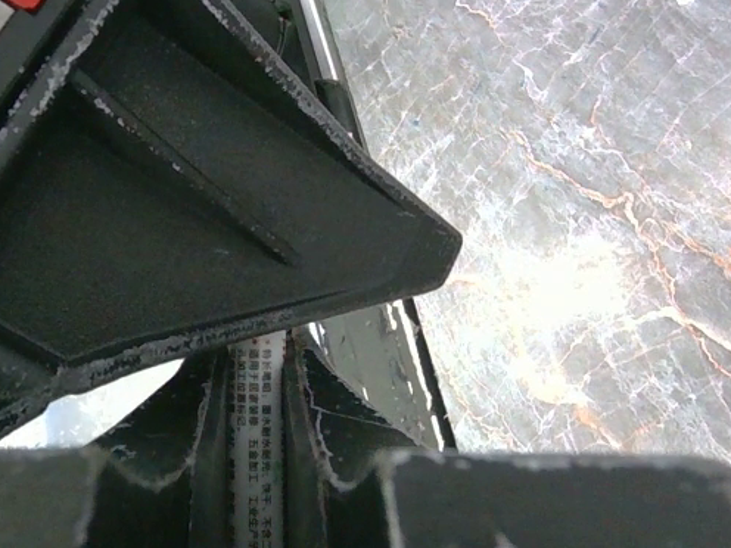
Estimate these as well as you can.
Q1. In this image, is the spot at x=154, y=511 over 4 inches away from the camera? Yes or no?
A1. No

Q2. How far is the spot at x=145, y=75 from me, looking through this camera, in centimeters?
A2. 10.0 centimeters or so.

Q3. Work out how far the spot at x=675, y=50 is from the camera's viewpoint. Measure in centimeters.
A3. Its depth is about 26.8 centimeters.

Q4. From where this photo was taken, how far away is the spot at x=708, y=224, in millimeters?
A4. The spot at x=708, y=224 sits about 256 millimeters away.

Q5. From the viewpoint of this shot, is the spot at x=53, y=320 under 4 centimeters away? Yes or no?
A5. No

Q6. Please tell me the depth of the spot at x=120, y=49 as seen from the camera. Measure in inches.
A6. 3.9 inches, roughly.

